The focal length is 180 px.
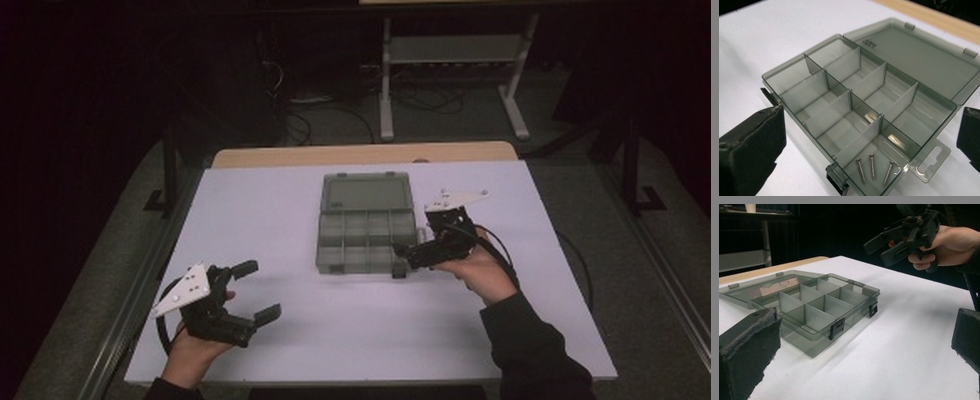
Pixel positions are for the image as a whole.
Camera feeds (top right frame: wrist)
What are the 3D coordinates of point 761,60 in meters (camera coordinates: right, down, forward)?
(-0.154, -0.066, 0.315)

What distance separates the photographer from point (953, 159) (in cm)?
18.8

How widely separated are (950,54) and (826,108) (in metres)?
0.22

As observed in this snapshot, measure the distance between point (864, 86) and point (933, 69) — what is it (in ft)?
0.39

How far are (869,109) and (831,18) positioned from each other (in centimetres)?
27.2

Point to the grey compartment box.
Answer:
(864,101)

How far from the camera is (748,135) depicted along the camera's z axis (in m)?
0.06

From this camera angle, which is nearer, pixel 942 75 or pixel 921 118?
pixel 921 118

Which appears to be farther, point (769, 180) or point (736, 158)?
point (769, 180)

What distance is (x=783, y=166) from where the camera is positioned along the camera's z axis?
0.648 feet

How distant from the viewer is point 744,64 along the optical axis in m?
0.31

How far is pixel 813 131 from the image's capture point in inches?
7.73

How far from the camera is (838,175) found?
158 mm

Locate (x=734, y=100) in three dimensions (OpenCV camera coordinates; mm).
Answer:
(-170, 3, 263)

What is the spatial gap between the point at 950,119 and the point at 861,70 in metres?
0.14

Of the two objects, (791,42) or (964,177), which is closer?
(964,177)

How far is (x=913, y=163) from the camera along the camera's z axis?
0.15m

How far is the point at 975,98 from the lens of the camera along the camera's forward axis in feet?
0.76
